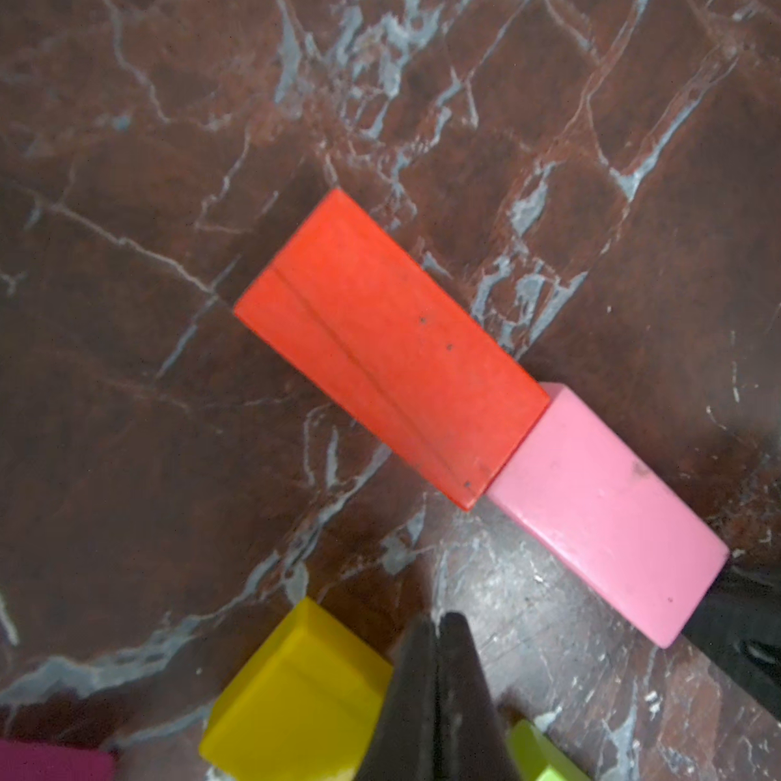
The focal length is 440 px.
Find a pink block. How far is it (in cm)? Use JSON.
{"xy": [609, 513], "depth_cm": 9.9}
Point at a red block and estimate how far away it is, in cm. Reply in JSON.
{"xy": [393, 344], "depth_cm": 8.6}
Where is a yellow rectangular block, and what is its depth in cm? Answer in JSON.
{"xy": [298, 698], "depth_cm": 8.7}
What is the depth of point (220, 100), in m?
0.090
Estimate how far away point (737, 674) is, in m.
0.109
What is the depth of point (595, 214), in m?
0.110
